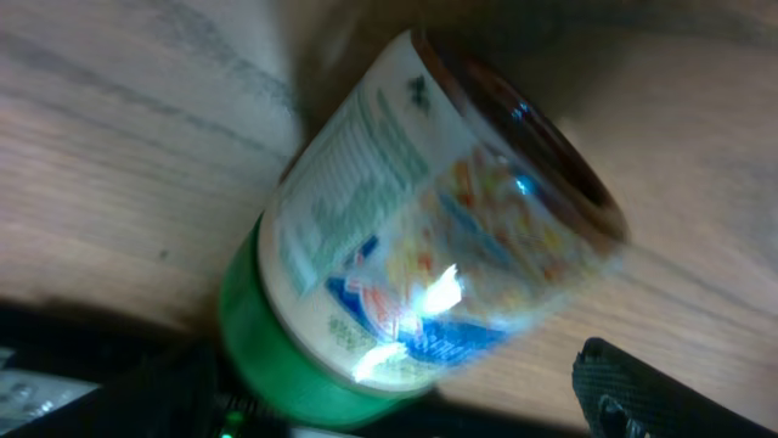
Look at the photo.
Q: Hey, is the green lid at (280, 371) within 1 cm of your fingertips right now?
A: No
